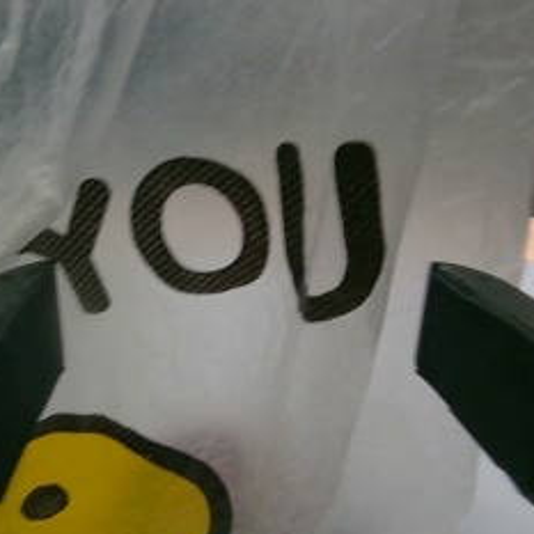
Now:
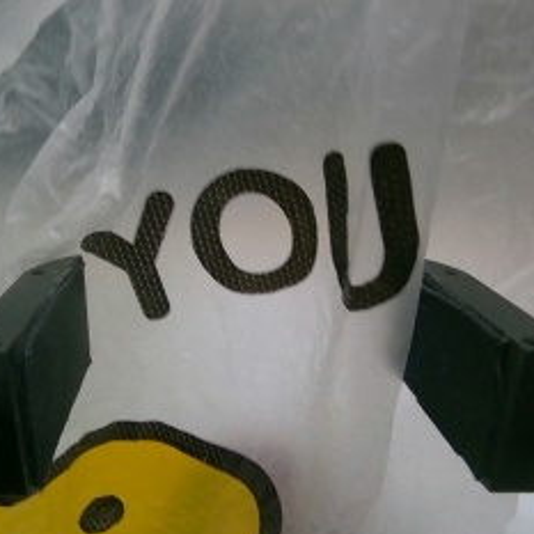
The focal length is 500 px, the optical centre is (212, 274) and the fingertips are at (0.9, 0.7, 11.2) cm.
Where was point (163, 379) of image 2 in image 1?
[105, 374]
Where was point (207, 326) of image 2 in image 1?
[150, 324]
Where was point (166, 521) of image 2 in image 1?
[111, 512]
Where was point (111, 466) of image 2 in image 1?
[53, 456]
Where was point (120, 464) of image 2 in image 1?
[62, 454]
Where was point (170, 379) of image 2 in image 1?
[112, 374]
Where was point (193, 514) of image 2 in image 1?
[138, 509]
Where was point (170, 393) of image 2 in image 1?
[112, 388]
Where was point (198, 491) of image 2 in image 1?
[143, 487]
